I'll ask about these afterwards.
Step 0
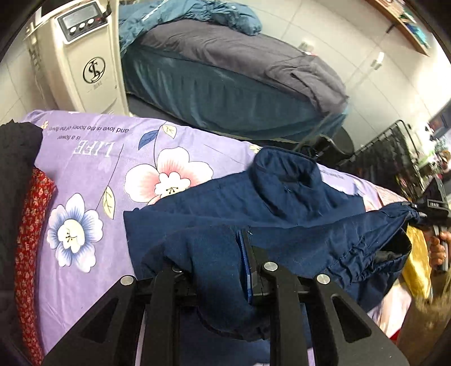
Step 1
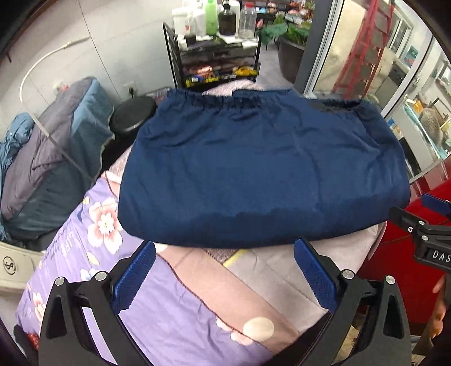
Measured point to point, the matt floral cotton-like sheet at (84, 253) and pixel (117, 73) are 119.2 centimeters apart.
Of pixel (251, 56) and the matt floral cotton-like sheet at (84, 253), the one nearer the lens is the matt floral cotton-like sheet at (84, 253).
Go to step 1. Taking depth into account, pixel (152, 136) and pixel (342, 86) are 182.8 centimeters apart.
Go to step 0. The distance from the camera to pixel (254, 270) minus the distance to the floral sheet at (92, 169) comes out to -19.1 centimeters.
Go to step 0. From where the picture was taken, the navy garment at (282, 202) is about 32.2 centimeters away.
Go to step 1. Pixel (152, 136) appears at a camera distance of 22.5 centimeters.
